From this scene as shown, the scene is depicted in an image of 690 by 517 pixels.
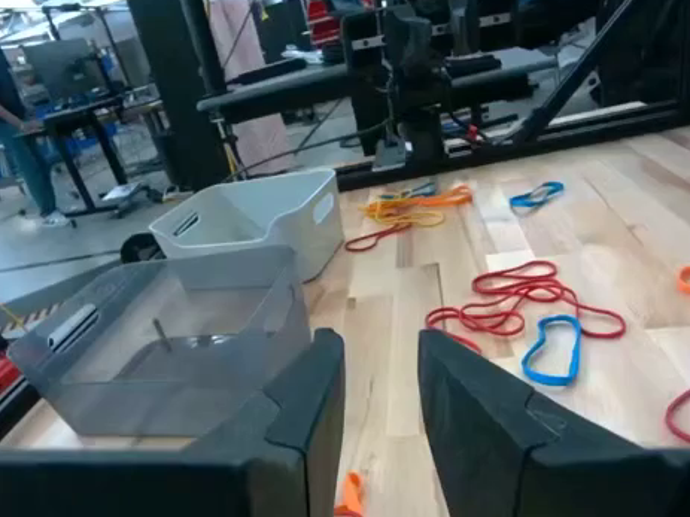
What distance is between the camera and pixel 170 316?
456 millimetres

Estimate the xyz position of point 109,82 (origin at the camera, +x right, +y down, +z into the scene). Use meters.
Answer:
(-2.113, -1.577, 4.289)

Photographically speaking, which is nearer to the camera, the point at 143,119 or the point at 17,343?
the point at 17,343

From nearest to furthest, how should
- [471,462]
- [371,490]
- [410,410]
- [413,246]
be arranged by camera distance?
1. [471,462]
2. [371,490]
3. [410,410]
4. [413,246]

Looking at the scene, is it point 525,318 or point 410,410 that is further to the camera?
point 525,318

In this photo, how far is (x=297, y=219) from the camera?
1.551ft

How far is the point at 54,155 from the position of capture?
4854mm

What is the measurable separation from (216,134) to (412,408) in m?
1.077

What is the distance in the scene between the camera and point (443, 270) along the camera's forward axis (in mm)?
464

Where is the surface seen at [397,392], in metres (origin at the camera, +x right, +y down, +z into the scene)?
(0.035, 0.091, 0.328)

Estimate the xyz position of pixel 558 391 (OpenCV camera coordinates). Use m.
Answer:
(0.131, 0.081, 0.296)

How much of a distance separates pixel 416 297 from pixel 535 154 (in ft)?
1.266

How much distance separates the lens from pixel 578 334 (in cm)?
33.2

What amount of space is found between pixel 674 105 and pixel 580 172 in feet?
0.676

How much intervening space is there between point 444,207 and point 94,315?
405mm

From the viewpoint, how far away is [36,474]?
1.36 inches

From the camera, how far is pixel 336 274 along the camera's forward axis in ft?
1.663

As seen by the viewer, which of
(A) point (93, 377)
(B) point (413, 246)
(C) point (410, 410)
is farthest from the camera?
(B) point (413, 246)

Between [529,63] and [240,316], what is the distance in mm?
881

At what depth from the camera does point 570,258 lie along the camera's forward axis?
1.401 ft

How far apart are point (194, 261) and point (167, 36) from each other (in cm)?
302.2

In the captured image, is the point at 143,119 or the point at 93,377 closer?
the point at 93,377

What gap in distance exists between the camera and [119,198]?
4.590m
